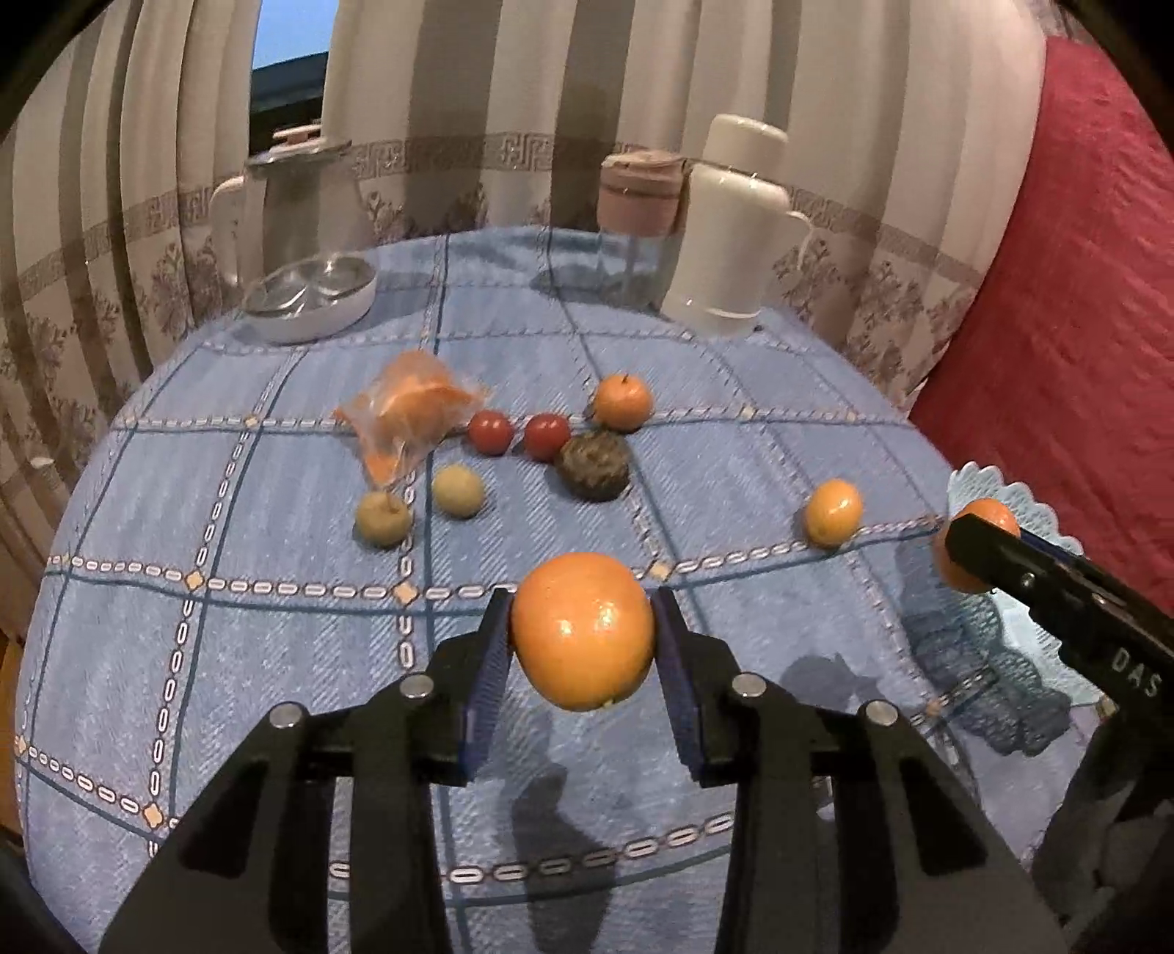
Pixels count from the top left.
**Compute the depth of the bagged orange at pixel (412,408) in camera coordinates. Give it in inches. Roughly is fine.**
10 in

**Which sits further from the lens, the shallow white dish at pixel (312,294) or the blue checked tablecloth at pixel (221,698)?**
the shallow white dish

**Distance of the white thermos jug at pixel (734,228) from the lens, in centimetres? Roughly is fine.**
38 cm

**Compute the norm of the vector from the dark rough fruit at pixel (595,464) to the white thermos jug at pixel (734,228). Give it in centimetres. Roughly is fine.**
32 cm

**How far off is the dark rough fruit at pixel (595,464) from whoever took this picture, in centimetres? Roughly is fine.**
25 cm

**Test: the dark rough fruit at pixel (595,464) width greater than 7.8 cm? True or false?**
false

